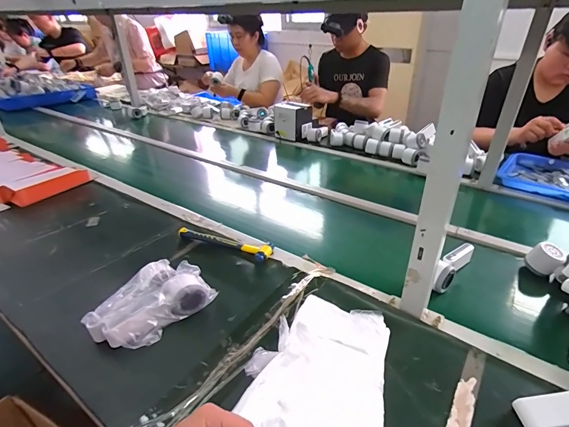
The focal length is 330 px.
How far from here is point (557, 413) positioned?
0.386 m

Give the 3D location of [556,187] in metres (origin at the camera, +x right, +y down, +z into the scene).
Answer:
(0.861, -0.084, 0.972)

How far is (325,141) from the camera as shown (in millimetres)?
1532

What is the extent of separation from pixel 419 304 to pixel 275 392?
0.930ft

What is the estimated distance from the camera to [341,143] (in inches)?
55.15

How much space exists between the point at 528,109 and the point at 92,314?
1664 mm

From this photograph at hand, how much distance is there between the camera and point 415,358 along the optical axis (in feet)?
1.591

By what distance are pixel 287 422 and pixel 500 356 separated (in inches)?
14.06

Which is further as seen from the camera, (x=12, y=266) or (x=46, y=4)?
(x=46, y=4)

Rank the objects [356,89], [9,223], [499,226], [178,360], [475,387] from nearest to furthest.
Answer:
[475,387] < [178,360] < [9,223] < [499,226] < [356,89]

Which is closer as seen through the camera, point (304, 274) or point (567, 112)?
point (304, 274)

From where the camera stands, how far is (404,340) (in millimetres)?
507

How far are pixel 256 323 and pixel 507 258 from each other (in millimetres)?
588

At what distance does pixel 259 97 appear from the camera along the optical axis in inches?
77.42

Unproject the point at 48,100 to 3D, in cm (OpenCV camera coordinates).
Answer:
(-146.5, -70.9, 215.8)

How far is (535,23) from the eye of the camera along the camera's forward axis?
0.795m

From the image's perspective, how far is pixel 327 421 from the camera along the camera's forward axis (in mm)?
373

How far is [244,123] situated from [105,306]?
49.78 inches

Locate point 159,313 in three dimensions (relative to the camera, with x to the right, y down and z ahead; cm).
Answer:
(-20.8, 16.9, 55.9)

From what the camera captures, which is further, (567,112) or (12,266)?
(567,112)

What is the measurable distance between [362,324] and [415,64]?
2.529 metres

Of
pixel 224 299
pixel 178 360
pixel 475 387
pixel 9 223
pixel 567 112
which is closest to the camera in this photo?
pixel 475 387

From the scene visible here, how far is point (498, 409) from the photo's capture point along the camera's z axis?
423 mm
